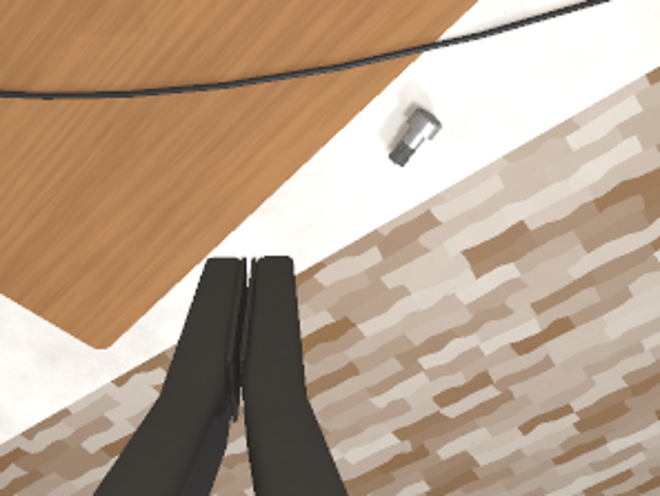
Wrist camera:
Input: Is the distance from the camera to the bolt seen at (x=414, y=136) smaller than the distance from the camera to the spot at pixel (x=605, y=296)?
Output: Yep
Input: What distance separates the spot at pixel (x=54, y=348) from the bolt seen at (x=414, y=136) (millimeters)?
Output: Roughly 294 millimeters
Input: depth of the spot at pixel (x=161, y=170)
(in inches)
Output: Roughly 15.4 inches
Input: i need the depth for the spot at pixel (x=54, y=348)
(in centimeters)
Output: Roughly 46.7 centimeters
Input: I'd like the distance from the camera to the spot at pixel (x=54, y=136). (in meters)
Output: Roughly 0.373 meters
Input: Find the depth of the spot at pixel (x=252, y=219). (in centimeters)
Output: Roughly 41.7 centimeters
